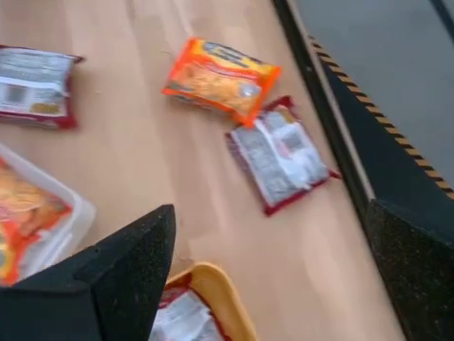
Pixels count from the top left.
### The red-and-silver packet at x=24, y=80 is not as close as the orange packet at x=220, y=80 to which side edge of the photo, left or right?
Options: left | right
right

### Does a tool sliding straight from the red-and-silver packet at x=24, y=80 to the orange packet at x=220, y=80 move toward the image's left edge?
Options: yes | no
no

